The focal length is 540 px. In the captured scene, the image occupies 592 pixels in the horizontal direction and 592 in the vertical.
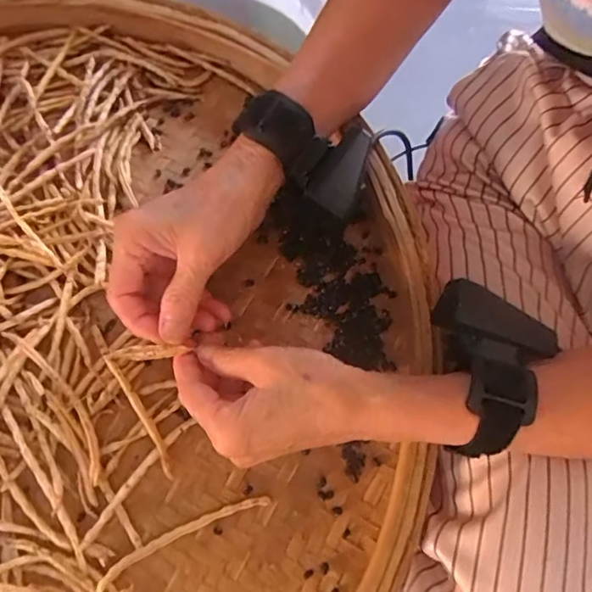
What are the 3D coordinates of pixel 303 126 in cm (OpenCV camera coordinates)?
(0.5, -10.6, 34.1)

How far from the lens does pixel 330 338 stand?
381 millimetres

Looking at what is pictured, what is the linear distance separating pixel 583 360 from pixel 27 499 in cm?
34.3

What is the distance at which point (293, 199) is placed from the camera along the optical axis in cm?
39.5

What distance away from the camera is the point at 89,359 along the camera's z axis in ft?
1.164

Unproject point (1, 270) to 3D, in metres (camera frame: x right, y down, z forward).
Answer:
(-0.199, -0.017, 0.367)

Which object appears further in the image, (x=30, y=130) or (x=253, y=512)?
(x=30, y=130)

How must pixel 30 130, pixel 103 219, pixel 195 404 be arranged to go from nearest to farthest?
pixel 195 404
pixel 103 219
pixel 30 130

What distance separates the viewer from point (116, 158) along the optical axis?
40.7cm

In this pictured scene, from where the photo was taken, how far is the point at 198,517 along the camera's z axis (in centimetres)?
34.1

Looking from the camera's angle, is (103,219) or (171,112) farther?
(171,112)

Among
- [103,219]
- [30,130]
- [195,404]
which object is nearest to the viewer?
[195,404]

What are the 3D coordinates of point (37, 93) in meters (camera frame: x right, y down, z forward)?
(-0.203, -0.159, 0.426)

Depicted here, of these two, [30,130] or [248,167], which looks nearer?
[248,167]

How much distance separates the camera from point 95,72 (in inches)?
16.77

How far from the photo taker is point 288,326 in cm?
37.9

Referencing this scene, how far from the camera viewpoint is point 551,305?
370mm

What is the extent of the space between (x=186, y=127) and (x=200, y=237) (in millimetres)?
162

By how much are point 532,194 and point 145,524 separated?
33.6cm

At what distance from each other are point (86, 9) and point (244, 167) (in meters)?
0.233

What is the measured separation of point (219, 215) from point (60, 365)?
0.151m

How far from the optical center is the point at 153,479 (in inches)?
13.59

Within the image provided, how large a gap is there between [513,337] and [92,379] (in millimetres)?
266
